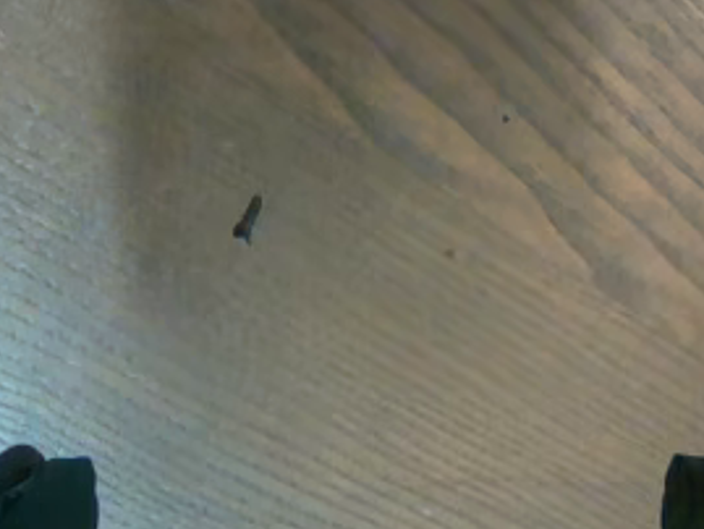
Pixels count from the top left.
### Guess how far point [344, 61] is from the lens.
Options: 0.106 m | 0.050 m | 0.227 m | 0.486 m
0.227 m

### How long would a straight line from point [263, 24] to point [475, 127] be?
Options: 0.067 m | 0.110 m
0.067 m

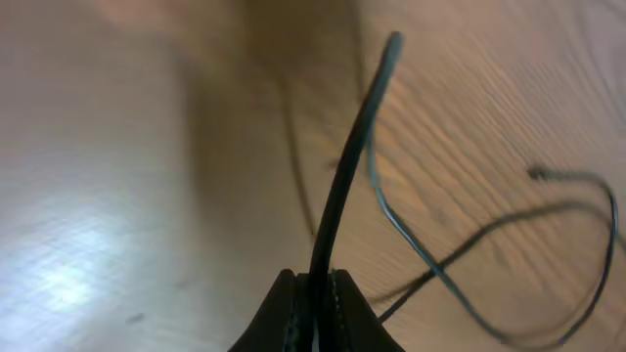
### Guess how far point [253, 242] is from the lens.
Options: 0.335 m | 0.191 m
0.191 m

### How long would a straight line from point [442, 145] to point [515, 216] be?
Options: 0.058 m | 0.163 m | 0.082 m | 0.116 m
0.116 m

